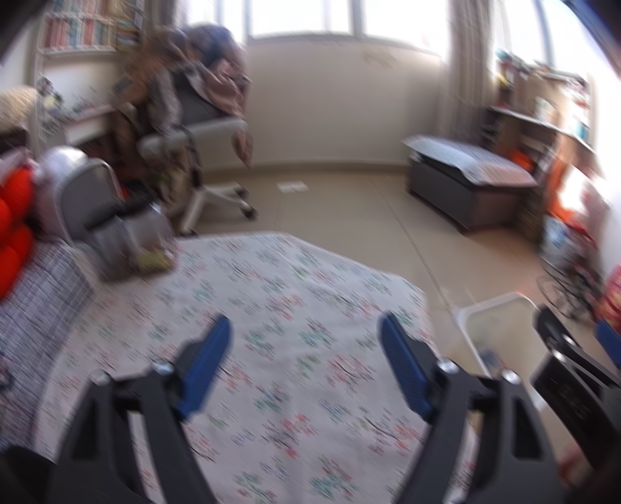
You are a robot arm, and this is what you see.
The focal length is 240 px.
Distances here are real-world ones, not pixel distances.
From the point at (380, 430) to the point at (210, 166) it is 1.982 meters.
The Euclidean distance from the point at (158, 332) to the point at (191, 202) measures 0.985 meters.
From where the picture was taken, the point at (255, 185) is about 1.600 meters away.
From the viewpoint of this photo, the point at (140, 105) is 0.816 meters away.
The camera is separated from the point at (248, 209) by 1.162 meters.
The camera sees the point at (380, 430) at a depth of 0.203 meters.
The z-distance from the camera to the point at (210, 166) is 1.740 meters.
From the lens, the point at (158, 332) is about 0.322 meters away.
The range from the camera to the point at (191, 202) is 1.144 meters.
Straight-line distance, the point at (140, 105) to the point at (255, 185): 0.952 meters.
